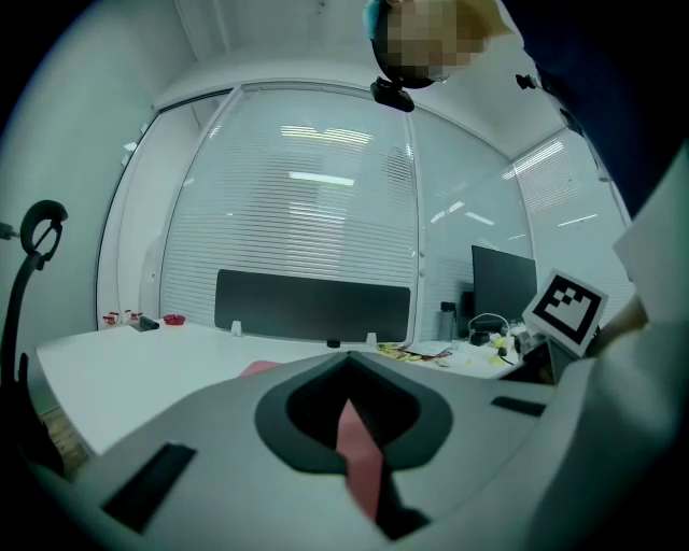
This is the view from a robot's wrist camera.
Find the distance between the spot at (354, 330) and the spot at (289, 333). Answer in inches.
10.2
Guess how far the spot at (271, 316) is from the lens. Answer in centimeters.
58.2
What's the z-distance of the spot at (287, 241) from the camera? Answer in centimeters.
65.6
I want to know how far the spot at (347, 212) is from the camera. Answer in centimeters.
70.9
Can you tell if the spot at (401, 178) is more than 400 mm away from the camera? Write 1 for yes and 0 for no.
1
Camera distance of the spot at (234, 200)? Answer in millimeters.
626
